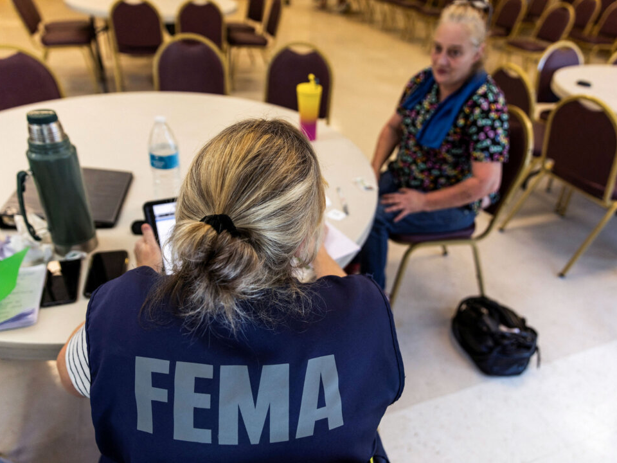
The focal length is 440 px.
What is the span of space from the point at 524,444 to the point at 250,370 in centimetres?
136

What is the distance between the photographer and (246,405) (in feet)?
2.04

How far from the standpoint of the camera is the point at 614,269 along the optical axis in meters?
2.38

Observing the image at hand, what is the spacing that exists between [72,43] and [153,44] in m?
0.69

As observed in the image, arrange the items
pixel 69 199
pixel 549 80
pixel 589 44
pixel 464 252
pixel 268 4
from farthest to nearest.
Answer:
pixel 268 4 > pixel 589 44 > pixel 549 80 > pixel 464 252 > pixel 69 199

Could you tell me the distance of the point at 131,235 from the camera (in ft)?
3.77

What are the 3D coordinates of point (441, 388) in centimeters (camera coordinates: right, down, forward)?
(53, 62, 170)

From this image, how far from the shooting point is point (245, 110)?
2.00 meters

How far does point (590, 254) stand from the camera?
8.16 ft

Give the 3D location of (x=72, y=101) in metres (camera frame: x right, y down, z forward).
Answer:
(-1.04, -0.58, 1.96)

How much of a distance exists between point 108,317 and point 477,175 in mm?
1333

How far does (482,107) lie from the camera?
4.96 feet

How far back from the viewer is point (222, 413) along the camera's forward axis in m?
0.62

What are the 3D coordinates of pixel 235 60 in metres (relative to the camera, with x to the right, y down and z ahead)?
(-0.84, -1.97, 5.05)

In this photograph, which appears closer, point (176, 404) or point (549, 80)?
point (176, 404)

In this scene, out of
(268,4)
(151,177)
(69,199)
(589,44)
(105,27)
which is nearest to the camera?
(69,199)

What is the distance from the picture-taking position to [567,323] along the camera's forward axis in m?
2.02

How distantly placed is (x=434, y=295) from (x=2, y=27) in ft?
20.9

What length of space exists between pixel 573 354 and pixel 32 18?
4.52 meters

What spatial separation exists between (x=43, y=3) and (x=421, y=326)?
825cm

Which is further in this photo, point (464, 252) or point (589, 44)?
point (589, 44)

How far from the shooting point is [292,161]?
649mm

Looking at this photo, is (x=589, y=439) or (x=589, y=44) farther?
(x=589, y=44)
